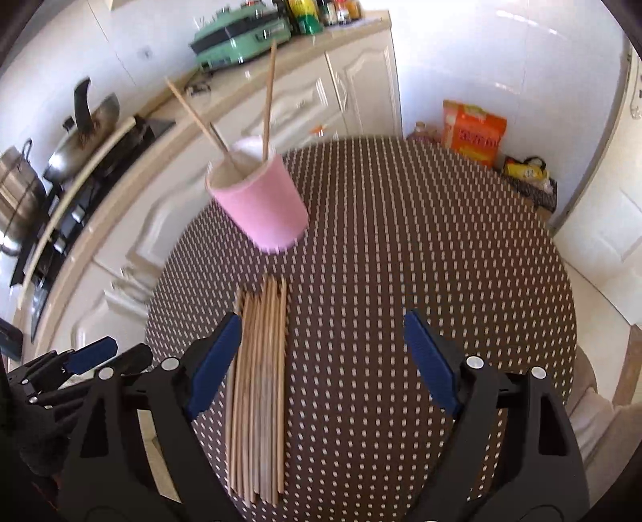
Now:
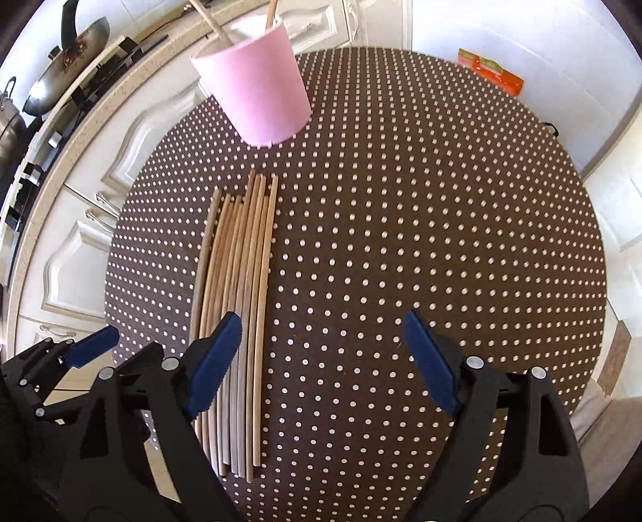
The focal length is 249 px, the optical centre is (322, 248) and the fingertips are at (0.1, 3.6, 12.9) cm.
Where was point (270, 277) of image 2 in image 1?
[285, 356]
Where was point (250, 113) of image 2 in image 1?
[259, 232]
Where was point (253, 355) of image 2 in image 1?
[277, 411]
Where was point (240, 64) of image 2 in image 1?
[246, 197]
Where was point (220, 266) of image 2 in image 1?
[248, 348]
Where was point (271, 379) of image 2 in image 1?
[290, 428]
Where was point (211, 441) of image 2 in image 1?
[245, 475]
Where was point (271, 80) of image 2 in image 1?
[272, 201]
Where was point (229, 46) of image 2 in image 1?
[235, 180]
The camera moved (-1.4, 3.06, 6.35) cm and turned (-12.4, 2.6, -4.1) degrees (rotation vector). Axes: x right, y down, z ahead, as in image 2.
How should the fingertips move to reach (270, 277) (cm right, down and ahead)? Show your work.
Match in image 1: (285, 356)
Lens distortion: too large to triangulate
Estimated depth: about 16.8 cm
Right of the camera = (x - centre x) * depth / focal length = (270 - 322) * 16.8 / 249 = -3.5 cm
Down from the camera = (y - centre y) * depth / focal length = (277 - 248) * 16.8 / 249 = 2.0 cm
From the fingertips = (right, down, depth) - fingertips = (-3.5, 2.0, 16.8) - (0.1, 3.6, 12.9) = (-3.6, -1.6, 3.9) cm
Would closing now pinch that exact spot? no
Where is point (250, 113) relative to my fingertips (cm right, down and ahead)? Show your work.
Match in image 1: (259, 232)
Lens distortion: too large to triangulate
Estimated depth: about 17.5 cm
Right of the camera: about -5.8 cm
Down from the camera: about -11.0 cm
From the fingertips = (right, down, depth) - fingertips = (-5.8, -11.0, 17.5) - (0.1, 3.6, 12.9) = (-5.9, -14.6, 4.6) cm
Would closing now pinch that exact spot? no
